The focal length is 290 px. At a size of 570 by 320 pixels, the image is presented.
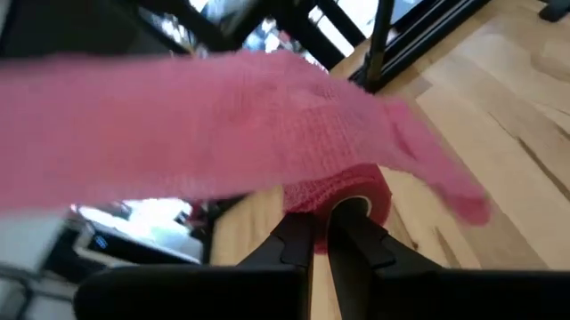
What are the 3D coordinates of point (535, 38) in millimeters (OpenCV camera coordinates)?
(294, -148, 338)

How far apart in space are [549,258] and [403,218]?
13.9cm

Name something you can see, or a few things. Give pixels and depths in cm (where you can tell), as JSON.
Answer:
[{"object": "loose band", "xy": [223, 133]}, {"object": "small roll", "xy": [357, 204], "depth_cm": 9.3}]

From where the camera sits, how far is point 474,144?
1.087 feet

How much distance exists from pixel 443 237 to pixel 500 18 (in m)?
0.312

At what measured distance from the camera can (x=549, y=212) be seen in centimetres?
25.3

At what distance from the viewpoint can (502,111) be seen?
32.5 centimetres

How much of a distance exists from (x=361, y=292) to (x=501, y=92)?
0.378 meters

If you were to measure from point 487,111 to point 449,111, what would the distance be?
0.046 m

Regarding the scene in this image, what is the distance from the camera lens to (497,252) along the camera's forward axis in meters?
0.268

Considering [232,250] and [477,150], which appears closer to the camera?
[477,150]

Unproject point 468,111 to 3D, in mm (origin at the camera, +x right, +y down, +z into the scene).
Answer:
(225, -65, 356)

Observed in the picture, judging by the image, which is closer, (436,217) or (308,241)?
(308,241)

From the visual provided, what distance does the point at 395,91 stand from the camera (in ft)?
1.539

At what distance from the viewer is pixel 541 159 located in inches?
10.88

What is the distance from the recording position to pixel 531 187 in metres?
0.272

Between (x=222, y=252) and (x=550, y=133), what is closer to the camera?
(x=550, y=133)

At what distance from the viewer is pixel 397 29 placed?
510mm
